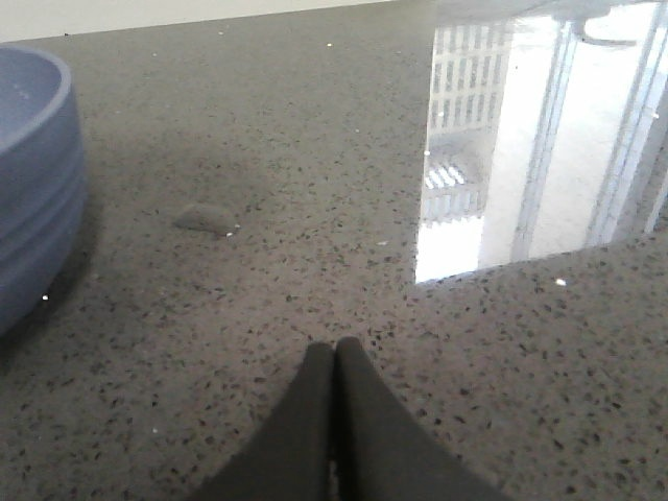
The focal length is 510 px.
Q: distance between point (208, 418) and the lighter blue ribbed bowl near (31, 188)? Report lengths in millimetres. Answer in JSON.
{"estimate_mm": 79}
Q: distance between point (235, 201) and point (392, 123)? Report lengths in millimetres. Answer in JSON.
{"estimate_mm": 117}
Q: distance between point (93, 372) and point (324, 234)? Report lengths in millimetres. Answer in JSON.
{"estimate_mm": 100}
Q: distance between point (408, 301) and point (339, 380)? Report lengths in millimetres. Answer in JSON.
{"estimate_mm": 93}
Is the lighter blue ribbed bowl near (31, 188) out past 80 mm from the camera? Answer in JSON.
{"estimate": true}
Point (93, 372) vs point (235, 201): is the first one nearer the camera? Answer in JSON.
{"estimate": true}
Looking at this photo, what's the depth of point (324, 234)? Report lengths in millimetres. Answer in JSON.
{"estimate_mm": 218}
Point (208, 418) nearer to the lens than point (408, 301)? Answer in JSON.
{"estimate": true}
